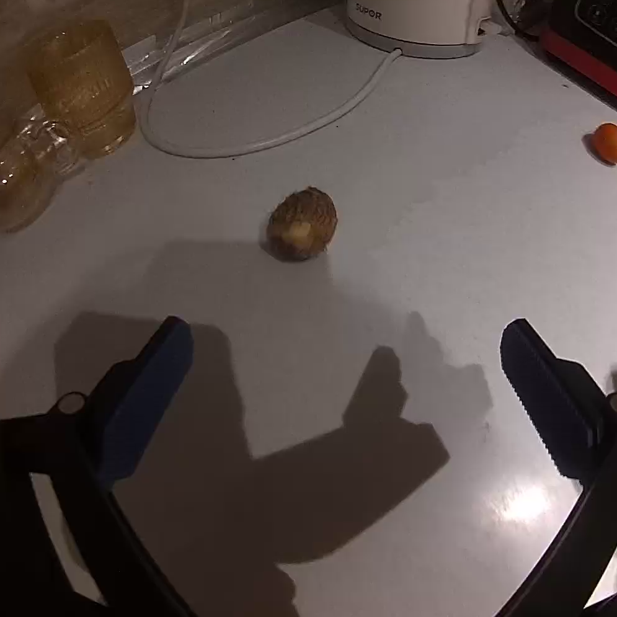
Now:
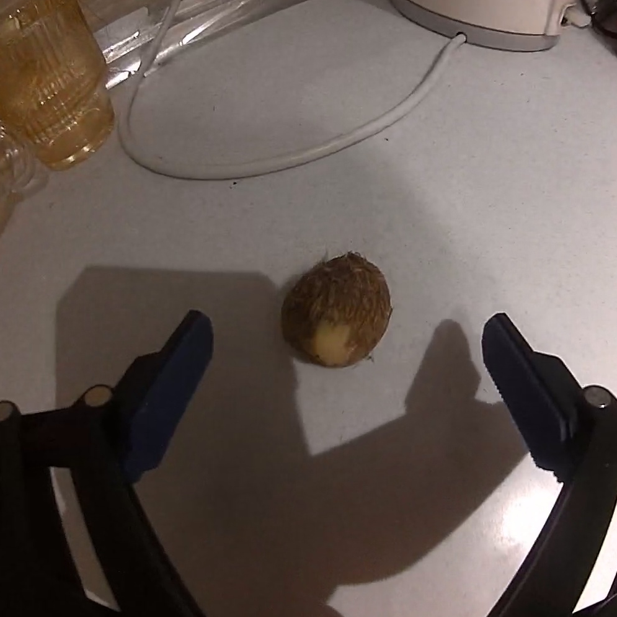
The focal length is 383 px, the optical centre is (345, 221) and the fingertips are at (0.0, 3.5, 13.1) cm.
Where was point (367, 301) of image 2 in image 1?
[320, 210]
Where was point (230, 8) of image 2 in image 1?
[219, 36]
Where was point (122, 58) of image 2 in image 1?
[139, 74]
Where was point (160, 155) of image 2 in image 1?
[174, 143]
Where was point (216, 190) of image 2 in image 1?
[219, 165]
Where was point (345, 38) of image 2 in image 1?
[308, 57]
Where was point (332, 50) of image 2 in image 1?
[298, 67]
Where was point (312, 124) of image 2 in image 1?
[285, 118]
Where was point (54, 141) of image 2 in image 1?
[93, 135]
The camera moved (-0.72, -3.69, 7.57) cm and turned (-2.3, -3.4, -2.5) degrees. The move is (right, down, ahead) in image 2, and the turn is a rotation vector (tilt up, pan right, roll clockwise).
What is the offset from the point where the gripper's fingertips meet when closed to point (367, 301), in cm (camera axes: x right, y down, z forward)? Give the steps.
Same point in image 1: (320, 210)
Lens distortion: small
Without the rotation = (320, 210) rotated by (2.3, 3.4, 2.5) degrees = (344, 194)
Parallax in y = 194 - 301 = -107 px
Pixels from centre = 194 - 221 = -27 px
Depth = (focal length · move down - pixels from centre · move ahead) / parallax = (383 · (-3.69) - (-27) · 7.57) / (-107) = (-1413.27 - (-204.39)) / (-107) = -1208.88 / (-107) = 11.3 cm
Right of the camera = (x - centre x) · depth / focal length = (367 - 345) · 11.3 / 383 = 0.6 cm
Down from the camera = (y - centre y) · depth / focal length = (301 - 221) · 11.3 / 383 = 2.4 cm
From the fingertips = (right, down, depth) - fingertips = (0.6, 2.4, 11.3) - (0.0, 3.5, 13.1) = (0.6, -1.1, -1.8) cm
If I closed now, would that point be between the fingertips? maybe
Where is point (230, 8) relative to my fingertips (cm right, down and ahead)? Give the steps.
Same point in image 1: (219, 36)
Lens distortion: too large to triangulate
Depth by eye ≈ 25.4 cm
Right of the camera ≈ -8.9 cm
Down from the camera ≈ -16.5 cm
From the fingertips = (right, down, depth) - fingertips = (-8.9, -16.5, 25.4) - (0.0, 3.5, 13.1) = (-8.9, -20.0, 12.3) cm
If I closed now, would that point be between the fingertips? no
